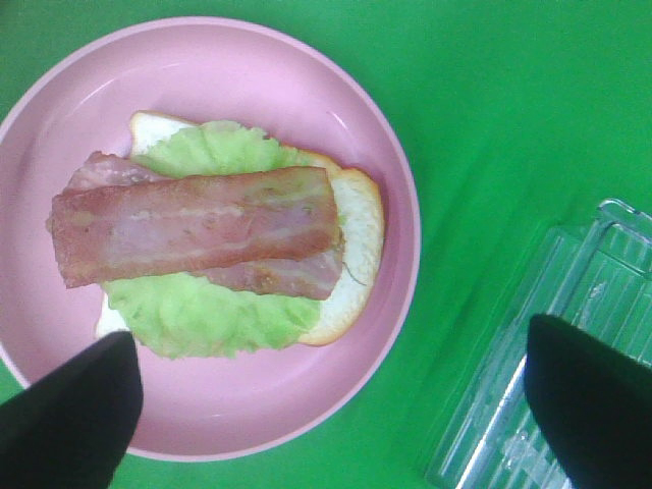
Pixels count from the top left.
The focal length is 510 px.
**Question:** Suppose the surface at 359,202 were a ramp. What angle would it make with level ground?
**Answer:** 3°

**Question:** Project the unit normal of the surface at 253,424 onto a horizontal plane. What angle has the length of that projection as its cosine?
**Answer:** 31°

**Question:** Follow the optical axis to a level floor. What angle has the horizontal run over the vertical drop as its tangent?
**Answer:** 14°

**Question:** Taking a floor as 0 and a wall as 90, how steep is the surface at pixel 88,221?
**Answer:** 8°

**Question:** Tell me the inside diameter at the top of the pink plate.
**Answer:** 19.8 cm

